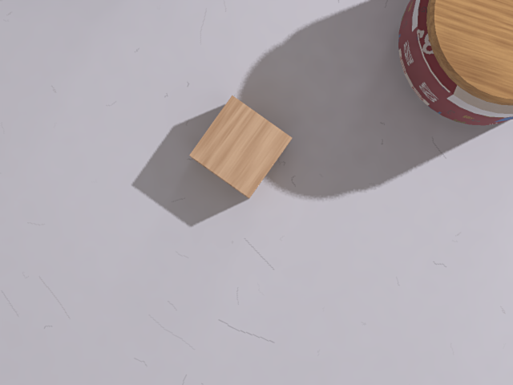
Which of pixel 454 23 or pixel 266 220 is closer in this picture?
pixel 454 23

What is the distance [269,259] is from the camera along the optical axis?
0.811 meters

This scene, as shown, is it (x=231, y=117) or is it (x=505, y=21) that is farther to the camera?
(x=231, y=117)

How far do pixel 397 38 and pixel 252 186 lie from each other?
4.74 inches

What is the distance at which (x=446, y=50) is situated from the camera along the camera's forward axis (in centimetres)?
69.9

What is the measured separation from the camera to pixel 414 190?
0.813m

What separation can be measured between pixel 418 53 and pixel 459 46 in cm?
4.0

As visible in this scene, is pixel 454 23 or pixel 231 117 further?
pixel 231 117

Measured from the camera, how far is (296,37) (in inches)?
32.03

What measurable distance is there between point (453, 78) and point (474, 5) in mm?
36

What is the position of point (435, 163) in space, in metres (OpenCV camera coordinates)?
(0.098, -0.016, 0.813)

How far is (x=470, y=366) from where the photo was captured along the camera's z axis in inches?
31.94

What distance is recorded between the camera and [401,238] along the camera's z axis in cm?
81.2

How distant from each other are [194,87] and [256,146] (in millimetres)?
62

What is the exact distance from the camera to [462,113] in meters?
0.763

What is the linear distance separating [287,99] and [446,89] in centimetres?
11.8

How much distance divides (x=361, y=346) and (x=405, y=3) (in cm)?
18.9

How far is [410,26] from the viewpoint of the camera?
74.9 centimetres

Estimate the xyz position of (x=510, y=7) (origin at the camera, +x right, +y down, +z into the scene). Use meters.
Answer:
(0.120, -0.087, 0.700)

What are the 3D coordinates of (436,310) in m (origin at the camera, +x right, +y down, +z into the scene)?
(0.098, 0.064, 0.812)

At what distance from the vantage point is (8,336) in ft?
2.655
